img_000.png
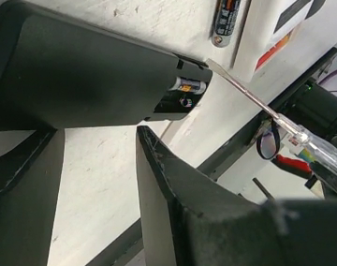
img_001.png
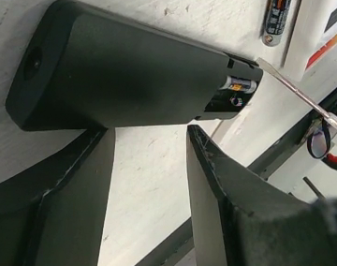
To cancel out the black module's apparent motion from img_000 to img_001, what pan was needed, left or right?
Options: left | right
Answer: right
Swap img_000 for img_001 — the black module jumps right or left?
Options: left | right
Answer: right
